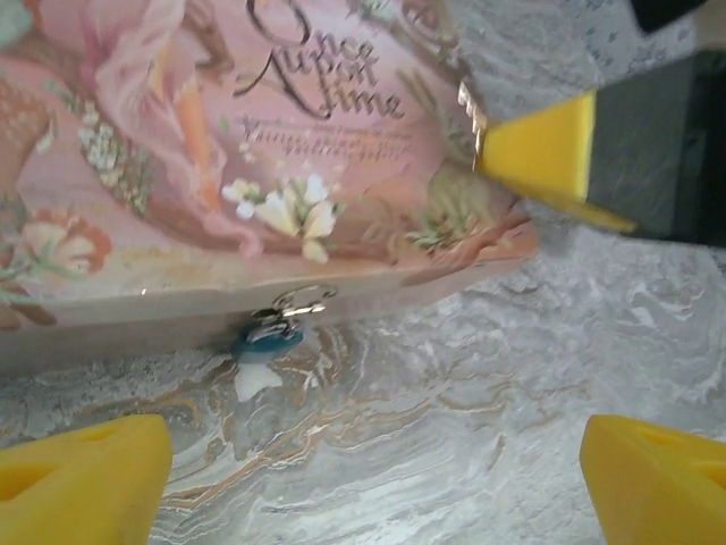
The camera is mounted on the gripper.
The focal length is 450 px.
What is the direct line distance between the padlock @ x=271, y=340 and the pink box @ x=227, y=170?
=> 0.067 m
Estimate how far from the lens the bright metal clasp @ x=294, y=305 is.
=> 0.145 m
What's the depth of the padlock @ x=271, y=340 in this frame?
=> 0.171 m
